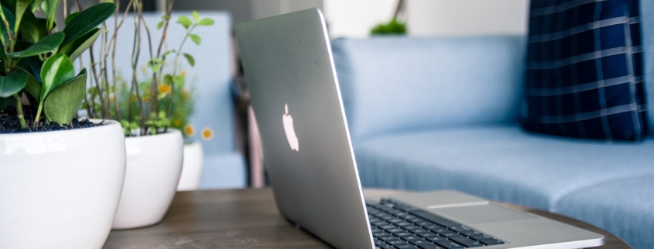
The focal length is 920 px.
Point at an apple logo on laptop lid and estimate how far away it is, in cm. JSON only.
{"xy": [290, 129], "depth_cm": 89.7}
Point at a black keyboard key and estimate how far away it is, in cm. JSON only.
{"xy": [434, 219], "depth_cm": 92.6}
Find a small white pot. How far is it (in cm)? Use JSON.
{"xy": [149, 178], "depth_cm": 96.2}
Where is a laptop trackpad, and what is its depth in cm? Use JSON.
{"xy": [481, 213], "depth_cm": 95.6}
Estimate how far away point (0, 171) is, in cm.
76.8
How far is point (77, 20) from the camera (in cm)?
82.7
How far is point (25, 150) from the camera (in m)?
0.77
